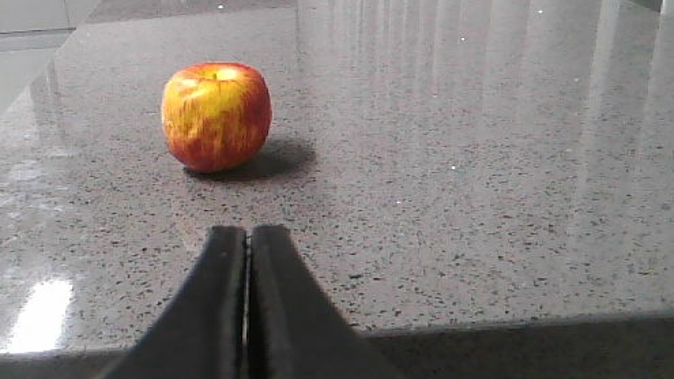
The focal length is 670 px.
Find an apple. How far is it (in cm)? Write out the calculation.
Location: (215, 101)
Edge pixels: (162, 117), (270, 117)
Span in the image = 270 - 162 = 108 px
Real span: about 6.9 cm
Distance from the camera = focal length * real span / span in the image = 670 * 6.9 / 108 = 42.8 cm
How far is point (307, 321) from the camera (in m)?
0.09
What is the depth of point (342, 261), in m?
0.34
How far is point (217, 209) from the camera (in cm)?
39.4
